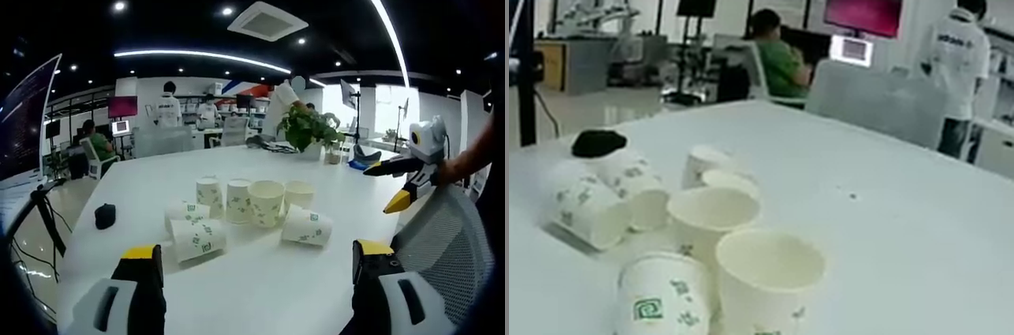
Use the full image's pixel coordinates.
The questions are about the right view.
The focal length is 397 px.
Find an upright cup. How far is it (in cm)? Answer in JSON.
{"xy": [766, 290], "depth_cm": 22.8}
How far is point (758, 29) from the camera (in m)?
2.229
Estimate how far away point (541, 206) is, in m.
0.456
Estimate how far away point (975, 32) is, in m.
1.825
